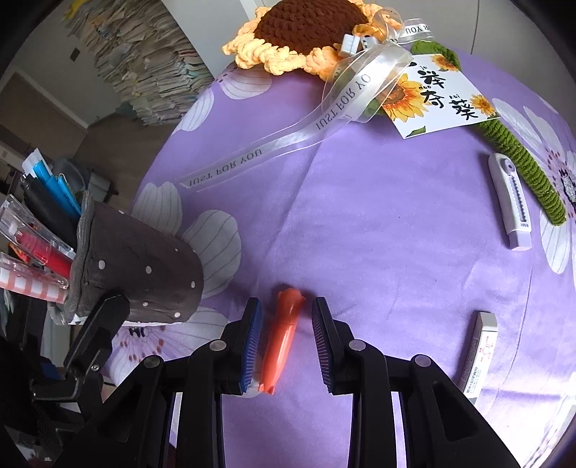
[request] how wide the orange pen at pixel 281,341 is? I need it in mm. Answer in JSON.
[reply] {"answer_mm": 14}
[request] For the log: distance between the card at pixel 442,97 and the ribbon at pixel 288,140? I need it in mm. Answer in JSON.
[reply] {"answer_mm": 135}
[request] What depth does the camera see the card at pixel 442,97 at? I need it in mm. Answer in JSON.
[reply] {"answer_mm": 109}
